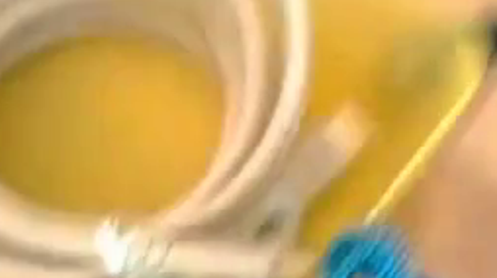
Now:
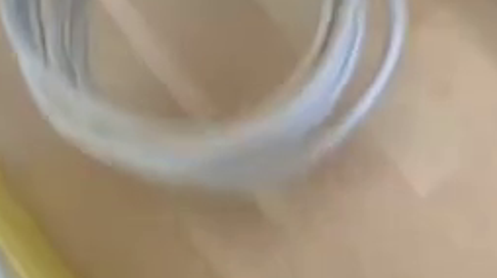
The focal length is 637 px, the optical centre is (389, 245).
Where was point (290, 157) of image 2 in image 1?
out of view
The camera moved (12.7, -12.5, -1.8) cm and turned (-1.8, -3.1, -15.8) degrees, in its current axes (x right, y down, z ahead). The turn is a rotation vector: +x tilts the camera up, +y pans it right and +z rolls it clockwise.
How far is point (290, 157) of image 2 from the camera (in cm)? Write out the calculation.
Match in image 1: out of view, so can't triangulate
Depth ~ 29.0 cm
